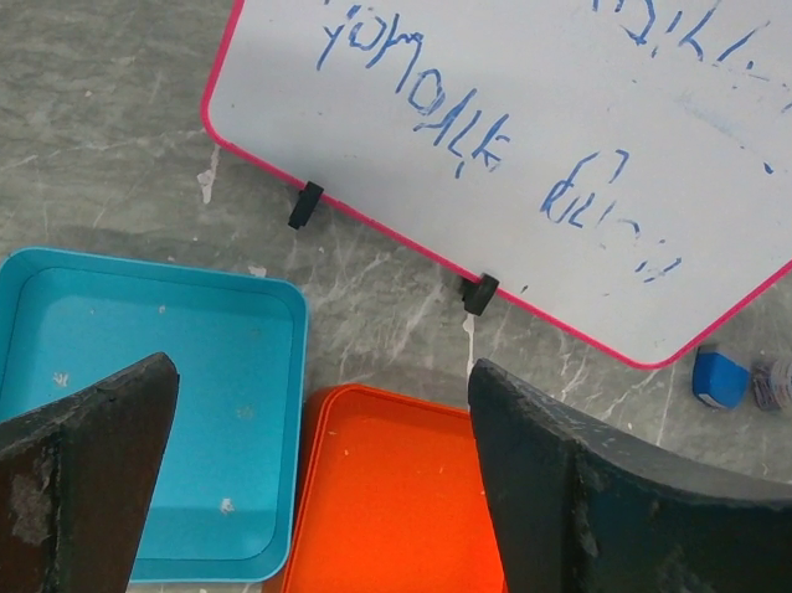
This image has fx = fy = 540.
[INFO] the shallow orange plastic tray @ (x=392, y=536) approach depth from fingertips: 3.3 centimetres
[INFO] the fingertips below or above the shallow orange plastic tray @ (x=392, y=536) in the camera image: above
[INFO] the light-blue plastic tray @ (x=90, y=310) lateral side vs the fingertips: left
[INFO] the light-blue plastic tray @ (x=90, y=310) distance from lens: 36.0 centimetres
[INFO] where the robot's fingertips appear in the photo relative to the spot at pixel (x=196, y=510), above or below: above
